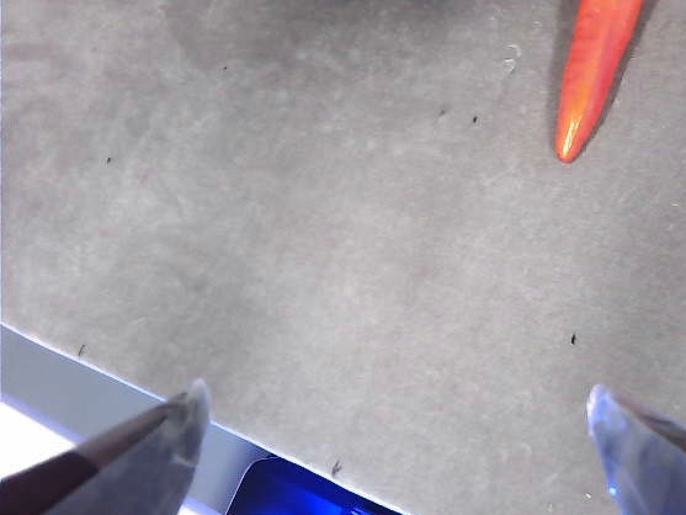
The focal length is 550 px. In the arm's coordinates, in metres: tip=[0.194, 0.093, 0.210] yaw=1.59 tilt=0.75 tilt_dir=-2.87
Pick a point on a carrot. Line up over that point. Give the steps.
Carrot: at (606, 21)
Where the gripper would land: (479, 458)
Gap right in the image ≈ 0.091 m
Gap up in the image ≈ 0.253 m
Image right, in the arm's axes = (cos(yaw), sin(yaw)) = (cos(1.59), sin(1.59)) = (-0.019, 1.000)
Image up, in the arm's axes = (-sin(yaw), cos(yaw)) = (-1.000, -0.019)
Move = gap right · image right + gap up · image up = 0.091 · (-0.019, 1.000) + 0.253 · (-1.000, -0.019) = (-0.255, 0.086) m
Target = tip + move = (0.194, 0.093) + (-0.255, 0.086) = (-0.061, 0.179) m
Distance to move = √((-0.255)² + 0.086²) = 0.269 m
Lined up to begin with (within 0.02 m)? 0.269 ≥ 0.02, so no
